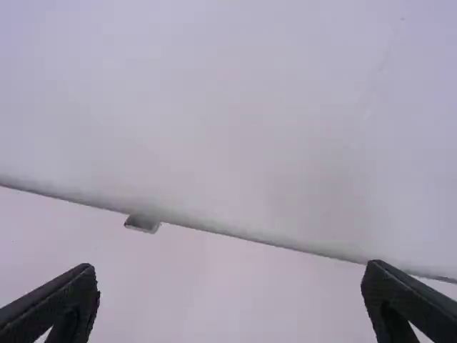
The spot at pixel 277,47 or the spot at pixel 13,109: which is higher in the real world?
The spot at pixel 277,47 is higher.
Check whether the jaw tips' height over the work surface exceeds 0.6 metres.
No.
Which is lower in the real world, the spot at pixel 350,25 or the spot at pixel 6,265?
It's the spot at pixel 6,265.
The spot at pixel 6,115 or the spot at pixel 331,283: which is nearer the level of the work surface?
The spot at pixel 331,283 is lower.
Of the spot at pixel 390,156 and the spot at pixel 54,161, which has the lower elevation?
The spot at pixel 54,161 is lower.
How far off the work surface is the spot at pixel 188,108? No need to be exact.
It's 0.24 metres up.
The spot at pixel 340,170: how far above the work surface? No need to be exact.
Its height is 0.19 metres.
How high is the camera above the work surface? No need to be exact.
It's 0.44 metres up.
